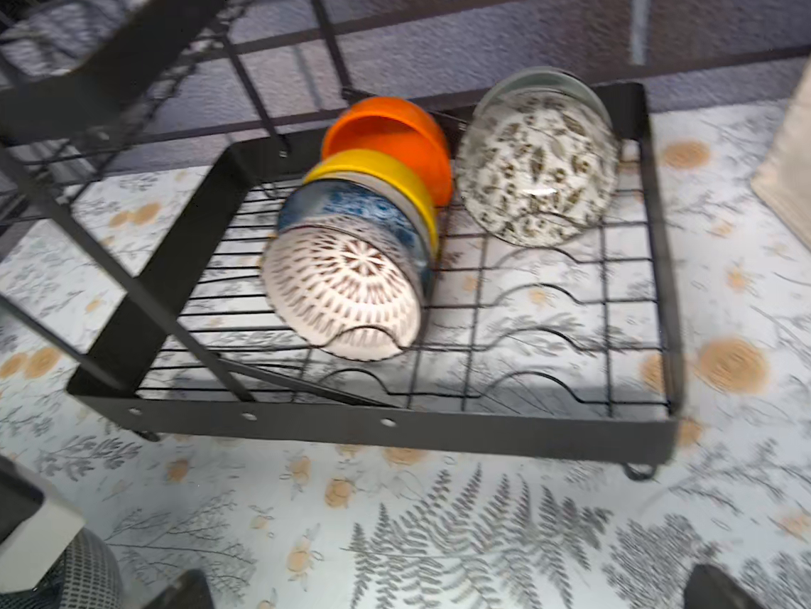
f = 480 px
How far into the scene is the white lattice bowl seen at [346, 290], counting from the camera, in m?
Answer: Maybe 0.382 m.
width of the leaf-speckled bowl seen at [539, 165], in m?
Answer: Around 0.118 m across.
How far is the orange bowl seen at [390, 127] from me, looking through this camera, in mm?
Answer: The orange bowl seen at [390, 127] sits about 387 mm away.
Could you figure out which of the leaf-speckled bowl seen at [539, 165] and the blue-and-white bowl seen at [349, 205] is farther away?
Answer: The leaf-speckled bowl is further away.
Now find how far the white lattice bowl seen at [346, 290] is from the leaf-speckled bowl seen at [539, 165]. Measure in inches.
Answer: It's about 6.8 in.
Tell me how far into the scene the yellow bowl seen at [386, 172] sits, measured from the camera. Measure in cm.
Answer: 33.3 cm.
